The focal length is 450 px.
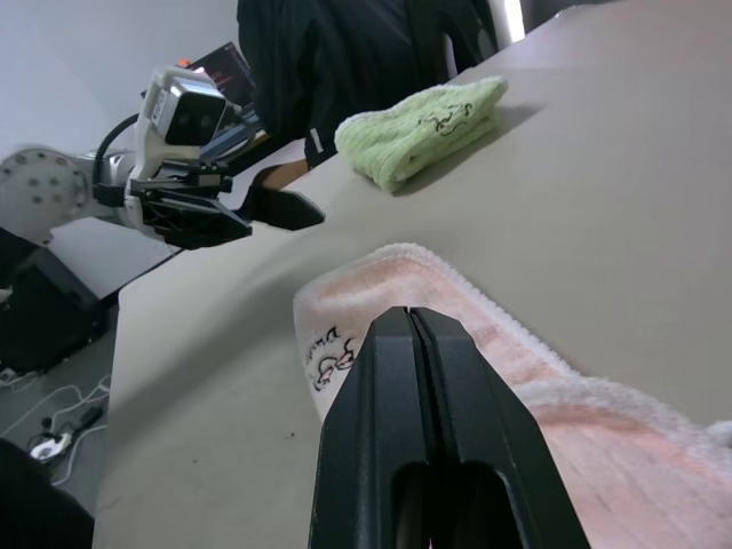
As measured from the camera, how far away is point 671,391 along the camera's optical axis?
174mm

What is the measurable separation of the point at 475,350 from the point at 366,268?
244 mm

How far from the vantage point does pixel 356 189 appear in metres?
0.493

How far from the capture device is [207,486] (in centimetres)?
24.8

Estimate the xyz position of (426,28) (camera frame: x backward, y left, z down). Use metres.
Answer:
(-0.810, -0.111, -0.447)

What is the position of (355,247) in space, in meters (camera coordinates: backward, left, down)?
(-0.390, 0.008, -0.024)

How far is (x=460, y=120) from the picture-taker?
43.9 cm

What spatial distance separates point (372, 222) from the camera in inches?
16.35

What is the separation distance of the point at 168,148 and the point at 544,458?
312 millimetres

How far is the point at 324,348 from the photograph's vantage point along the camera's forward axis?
285 mm

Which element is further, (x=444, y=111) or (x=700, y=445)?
(x=444, y=111)

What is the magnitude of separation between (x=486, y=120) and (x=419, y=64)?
44.9 centimetres

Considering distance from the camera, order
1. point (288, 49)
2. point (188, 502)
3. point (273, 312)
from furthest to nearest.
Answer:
point (288, 49)
point (273, 312)
point (188, 502)

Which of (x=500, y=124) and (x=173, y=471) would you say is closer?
(x=173, y=471)

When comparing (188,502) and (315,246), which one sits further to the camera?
(315,246)

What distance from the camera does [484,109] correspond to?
448mm

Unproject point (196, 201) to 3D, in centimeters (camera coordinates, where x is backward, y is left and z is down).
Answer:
(-28.5, 10.7, -4.7)

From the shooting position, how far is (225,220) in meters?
0.276

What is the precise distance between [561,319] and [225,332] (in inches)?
10.09

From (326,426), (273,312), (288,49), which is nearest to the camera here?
(326,426)

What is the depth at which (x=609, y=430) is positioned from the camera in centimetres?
16.5

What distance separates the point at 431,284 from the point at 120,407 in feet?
0.855
